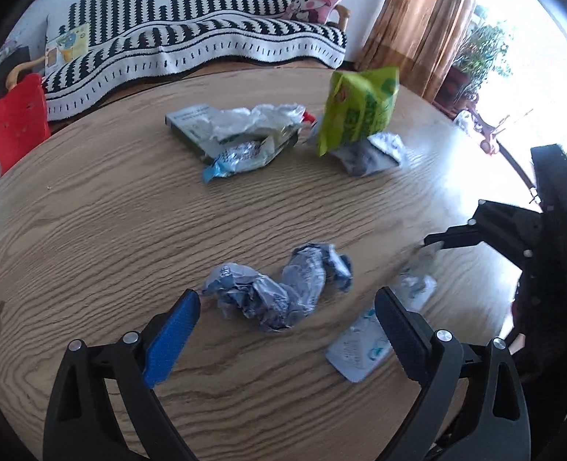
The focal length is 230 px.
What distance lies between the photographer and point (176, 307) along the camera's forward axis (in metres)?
0.089

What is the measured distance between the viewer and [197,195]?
0.563ft

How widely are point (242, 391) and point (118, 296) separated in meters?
0.101

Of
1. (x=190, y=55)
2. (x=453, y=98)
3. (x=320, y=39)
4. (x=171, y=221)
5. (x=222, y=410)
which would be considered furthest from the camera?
(x=453, y=98)

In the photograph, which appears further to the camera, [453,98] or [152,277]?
[453,98]

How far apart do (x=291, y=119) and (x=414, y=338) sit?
0.198m

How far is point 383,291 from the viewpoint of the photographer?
3.90 inches

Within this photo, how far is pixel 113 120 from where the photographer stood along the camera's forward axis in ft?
0.714

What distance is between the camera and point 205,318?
0.124m

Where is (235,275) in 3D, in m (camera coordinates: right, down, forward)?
(-0.024, 0.023, 0.111)

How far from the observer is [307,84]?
329mm

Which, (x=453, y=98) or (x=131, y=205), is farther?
(x=453, y=98)

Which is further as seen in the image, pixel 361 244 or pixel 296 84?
pixel 296 84

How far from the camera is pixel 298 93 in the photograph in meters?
0.300

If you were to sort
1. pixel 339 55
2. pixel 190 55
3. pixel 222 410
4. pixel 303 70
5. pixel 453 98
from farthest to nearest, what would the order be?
pixel 453 98, pixel 339 55, pixel 190 55, pixel 303 70, pixel 222 410

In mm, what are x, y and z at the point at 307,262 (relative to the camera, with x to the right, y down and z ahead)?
(13, 18, 123)

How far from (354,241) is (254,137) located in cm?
12.0

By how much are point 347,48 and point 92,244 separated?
7.861 ft

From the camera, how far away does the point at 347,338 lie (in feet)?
0.424

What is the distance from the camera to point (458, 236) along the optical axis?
0.486 feet

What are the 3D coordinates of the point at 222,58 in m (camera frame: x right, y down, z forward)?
(-0.241, -0.676, 0.677)

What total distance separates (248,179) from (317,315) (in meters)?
0.122

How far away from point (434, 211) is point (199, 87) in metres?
0.363
